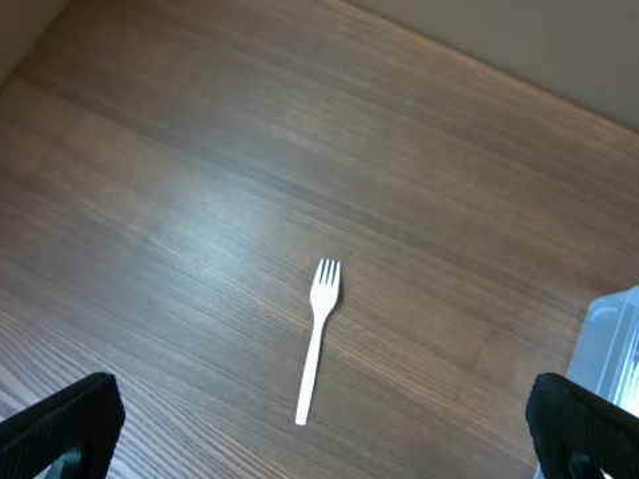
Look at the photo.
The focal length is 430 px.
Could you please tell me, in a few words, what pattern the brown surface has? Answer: Streaky wood grain
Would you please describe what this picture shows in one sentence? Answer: A white fork lies on a brown wooden-looking surface, with dark gripper fingers at the lower corners and part of a clear, bluish container at the right edge.
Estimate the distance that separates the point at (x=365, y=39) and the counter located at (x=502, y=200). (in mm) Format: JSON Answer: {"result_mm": 259}
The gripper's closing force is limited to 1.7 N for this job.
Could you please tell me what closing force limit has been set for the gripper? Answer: The gripper's closing force is limited to 1.7 N.
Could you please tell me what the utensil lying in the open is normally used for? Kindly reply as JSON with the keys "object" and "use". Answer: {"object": "fork", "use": "picking up and eating food"}
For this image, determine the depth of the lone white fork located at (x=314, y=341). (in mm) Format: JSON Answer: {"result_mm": 441}
